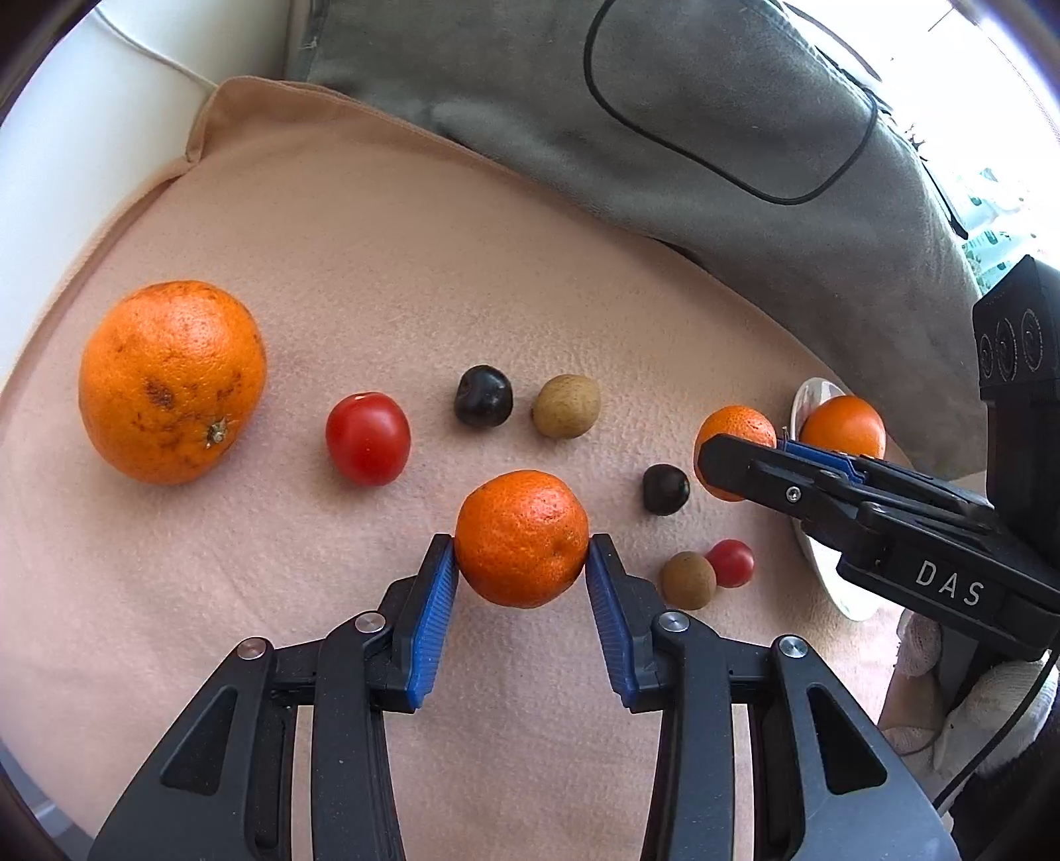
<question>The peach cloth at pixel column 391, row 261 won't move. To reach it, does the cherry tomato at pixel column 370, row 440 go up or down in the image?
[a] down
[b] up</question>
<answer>b</answer>
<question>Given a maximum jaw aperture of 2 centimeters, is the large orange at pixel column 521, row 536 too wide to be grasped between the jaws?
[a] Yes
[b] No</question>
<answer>a</answer>
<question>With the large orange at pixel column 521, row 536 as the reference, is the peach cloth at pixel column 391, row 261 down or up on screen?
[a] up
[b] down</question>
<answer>a</answer>
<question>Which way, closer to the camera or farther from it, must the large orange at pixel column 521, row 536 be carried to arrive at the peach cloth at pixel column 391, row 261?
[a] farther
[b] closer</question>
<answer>a</answer>
